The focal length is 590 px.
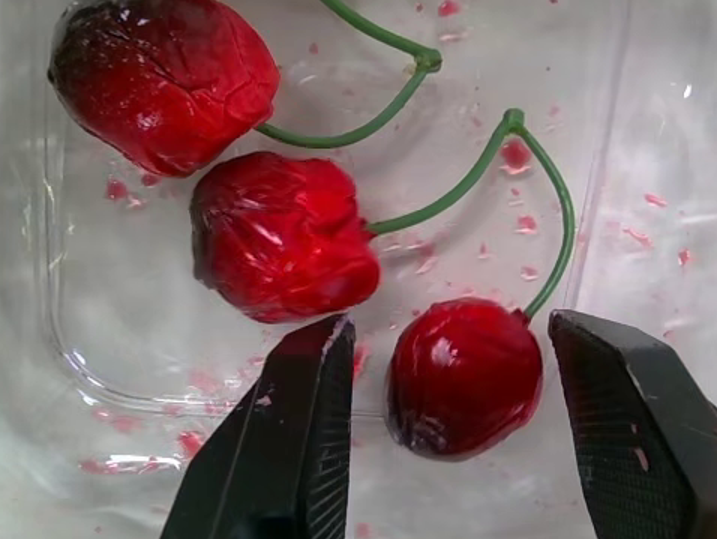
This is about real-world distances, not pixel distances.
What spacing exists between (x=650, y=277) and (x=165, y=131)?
0.301ft

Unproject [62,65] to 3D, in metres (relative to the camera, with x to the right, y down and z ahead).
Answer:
(-0.042, -0.029, 0.089)

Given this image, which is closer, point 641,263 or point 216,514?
point 216,514

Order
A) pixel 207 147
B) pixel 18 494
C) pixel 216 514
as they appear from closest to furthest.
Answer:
pixel 216 514 < pixel 207 147 < pixel 18 494

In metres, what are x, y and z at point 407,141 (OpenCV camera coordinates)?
(0.009, -0.023, 0.108)

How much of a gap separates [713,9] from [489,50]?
0.042 m

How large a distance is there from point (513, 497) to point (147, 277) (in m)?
0.084

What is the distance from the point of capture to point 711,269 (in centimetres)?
11.3

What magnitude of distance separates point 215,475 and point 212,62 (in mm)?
59

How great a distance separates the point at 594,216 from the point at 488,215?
21mm

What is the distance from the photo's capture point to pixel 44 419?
0.117 meters

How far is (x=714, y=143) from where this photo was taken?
0.357ft

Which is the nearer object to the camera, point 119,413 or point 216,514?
point 216,514

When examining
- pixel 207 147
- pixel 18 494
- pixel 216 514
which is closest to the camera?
pixel 216 514

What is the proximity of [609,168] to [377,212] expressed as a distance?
0.045 meters

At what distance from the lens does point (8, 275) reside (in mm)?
113

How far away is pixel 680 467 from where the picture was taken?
57 mm

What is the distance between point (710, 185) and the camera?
0.110 metres

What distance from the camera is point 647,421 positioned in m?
0.063

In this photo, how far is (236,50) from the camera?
3.59 inches

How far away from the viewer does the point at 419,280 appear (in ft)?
0.370

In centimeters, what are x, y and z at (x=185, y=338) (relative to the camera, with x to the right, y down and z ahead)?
(-3.3, 1.3, 11.6)
